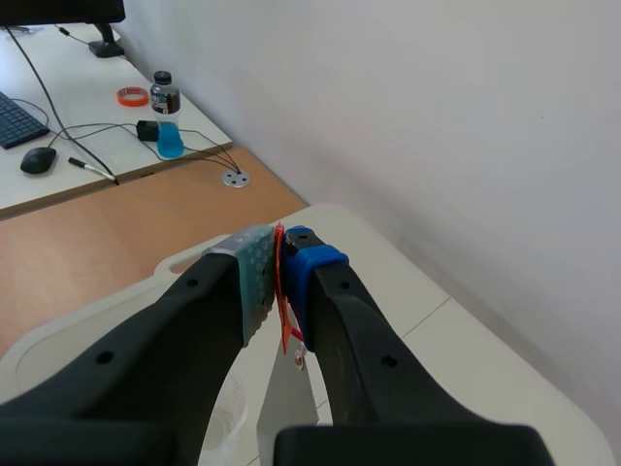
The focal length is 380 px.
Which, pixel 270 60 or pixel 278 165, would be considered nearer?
pixel 270 60

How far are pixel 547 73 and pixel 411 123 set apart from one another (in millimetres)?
226

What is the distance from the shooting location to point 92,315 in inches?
18.25

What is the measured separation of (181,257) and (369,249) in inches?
11.52

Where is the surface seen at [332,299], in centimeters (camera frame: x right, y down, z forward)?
(0.4, 1.5, 8.5)

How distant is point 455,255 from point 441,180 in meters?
0.15

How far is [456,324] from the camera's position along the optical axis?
54.7 cm

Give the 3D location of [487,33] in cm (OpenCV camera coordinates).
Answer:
(23.6, -27.2, 51.6)

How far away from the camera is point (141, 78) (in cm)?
128.0

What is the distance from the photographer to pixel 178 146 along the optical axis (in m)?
1.03

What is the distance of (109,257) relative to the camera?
2.579 feet

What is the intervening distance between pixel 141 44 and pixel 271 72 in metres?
0.76

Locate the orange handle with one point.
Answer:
[283, 320]

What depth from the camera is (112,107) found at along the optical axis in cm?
113.2

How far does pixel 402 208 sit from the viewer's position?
767 mm

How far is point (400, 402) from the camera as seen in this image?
2.25 inches

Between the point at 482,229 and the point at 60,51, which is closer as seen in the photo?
the point at 482,229

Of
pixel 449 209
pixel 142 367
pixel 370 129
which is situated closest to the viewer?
pixel 142 367
